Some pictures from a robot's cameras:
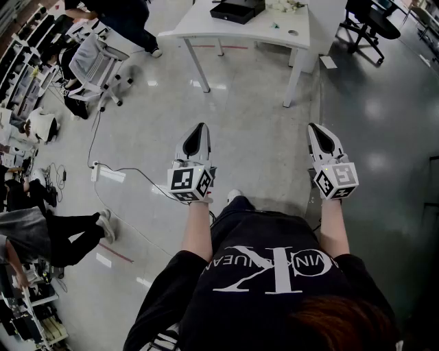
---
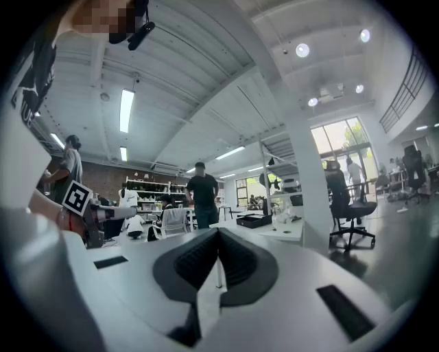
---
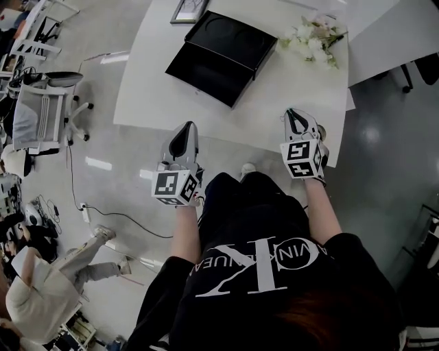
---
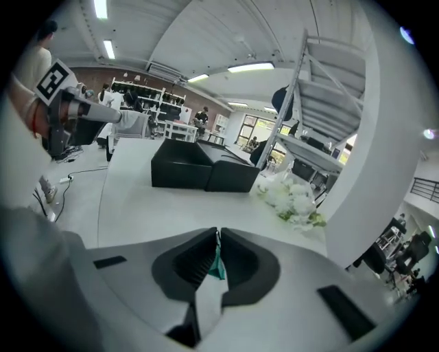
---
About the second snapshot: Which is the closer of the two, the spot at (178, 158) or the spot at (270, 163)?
The spot at (270, 163).

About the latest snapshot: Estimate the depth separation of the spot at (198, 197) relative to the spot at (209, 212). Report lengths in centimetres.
3 centimetres.

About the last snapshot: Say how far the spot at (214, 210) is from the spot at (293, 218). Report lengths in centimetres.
19 centimetres.

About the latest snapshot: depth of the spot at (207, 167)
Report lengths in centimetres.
22 centimetres.

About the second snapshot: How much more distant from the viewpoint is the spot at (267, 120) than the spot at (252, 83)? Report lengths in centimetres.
97 centimetres.

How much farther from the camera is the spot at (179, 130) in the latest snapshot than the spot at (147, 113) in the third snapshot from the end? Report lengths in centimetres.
100 centimetres.

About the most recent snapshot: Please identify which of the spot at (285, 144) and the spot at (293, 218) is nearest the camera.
The spot at (293, 218).

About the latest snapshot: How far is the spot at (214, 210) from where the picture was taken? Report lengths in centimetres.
20 centimetres.

